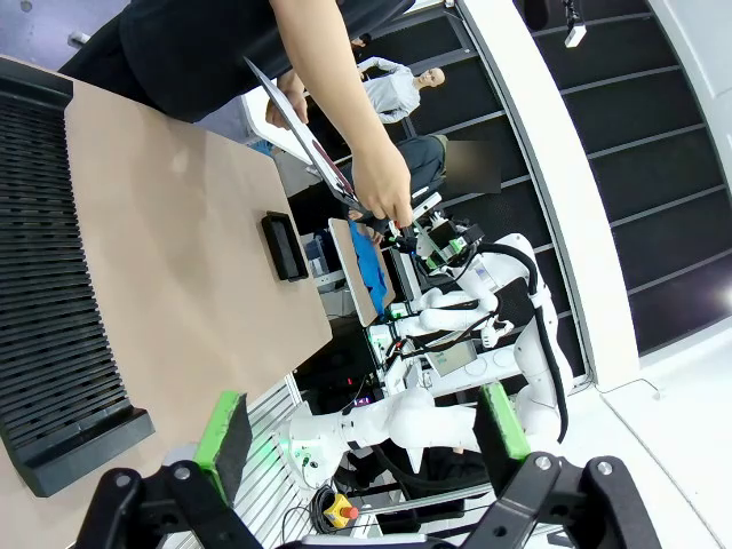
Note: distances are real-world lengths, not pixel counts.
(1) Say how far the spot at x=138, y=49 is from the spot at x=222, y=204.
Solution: It's about 0.38 m.
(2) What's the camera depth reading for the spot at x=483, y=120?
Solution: It's roughly 4.57 m from the lens.
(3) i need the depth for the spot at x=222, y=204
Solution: Estimated at 0.85 m.
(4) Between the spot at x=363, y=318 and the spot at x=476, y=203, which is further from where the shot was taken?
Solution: The spot at x=476, y=203 is more distant.
